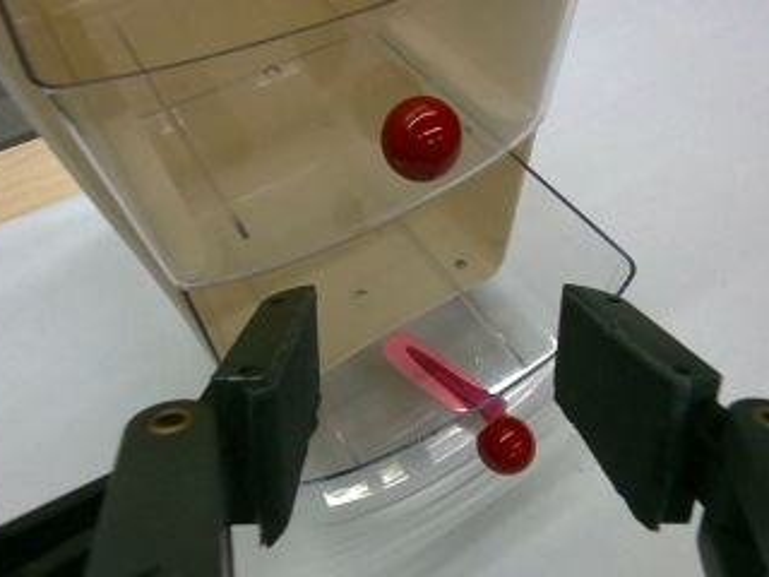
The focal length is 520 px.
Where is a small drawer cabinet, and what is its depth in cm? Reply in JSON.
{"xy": [510, 227], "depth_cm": 21.6}
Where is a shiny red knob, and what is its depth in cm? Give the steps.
Pixel: (505, 443)
Endpoints: (487, 466), (528, 425)
Span in the image = sqrt((528 - 487)^2 + (466 - 425)^2) = 58 px
Actual span ≈ 1.7 cm
Distance = focal length * actual span / span in the image = 520 * 1.7 / 58 = 15.2 cm
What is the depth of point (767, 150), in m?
0.32
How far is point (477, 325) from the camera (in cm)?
24.9
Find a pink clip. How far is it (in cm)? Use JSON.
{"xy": [440, 373], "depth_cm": 23.1}
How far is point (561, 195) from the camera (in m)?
0.28
